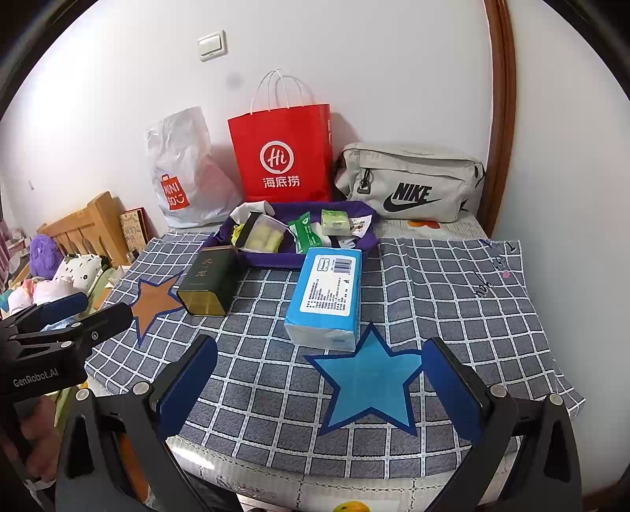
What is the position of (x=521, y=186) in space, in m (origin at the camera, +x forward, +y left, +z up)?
(0.459, -0.544, 0.222)

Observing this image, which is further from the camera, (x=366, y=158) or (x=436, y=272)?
(x=366, y=158)

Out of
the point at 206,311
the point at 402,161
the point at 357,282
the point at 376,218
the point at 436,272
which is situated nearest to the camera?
the point at 357,282

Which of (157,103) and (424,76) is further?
(157,103)

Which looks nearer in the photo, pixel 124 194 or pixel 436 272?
pixel 436 272

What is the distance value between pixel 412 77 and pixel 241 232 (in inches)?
23.13

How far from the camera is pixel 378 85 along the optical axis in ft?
1.589

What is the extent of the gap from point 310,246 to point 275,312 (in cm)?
14.1

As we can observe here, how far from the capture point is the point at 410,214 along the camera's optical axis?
0.550 meters

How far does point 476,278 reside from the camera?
0.393 m

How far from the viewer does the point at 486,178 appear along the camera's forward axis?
0.581 metres

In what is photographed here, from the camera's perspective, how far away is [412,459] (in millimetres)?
193

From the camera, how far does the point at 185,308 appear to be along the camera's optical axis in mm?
374

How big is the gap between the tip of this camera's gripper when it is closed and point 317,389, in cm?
18.8

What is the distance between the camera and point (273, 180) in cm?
57.5

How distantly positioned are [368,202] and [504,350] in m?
0.433

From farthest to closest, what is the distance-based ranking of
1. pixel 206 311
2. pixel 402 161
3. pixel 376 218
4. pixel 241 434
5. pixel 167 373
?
1. pixel 376 218
2. pixel 402 161
3. pixel 206 311
4. pixel 241 434
5. pixel 167 373

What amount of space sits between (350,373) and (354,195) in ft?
1.378

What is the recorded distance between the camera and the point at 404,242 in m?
0.495

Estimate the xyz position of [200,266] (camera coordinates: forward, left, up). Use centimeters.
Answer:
(38.6, 20.8, 0.2)

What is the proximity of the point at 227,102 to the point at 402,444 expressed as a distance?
2.731 feet

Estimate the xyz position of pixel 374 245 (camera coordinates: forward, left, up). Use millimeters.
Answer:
(440, -100, 41)

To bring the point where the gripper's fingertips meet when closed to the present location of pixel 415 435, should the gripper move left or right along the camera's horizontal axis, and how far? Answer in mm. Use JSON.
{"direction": "right", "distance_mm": 108}

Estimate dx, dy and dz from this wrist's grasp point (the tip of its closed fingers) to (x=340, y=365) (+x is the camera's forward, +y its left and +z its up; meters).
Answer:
(0.172, -0.026, -0.092)

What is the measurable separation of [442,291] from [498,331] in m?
0.122

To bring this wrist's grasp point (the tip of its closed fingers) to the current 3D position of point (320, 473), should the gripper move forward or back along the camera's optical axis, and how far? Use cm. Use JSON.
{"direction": "forward", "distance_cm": 6.1}

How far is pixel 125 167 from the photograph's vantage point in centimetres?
67.7
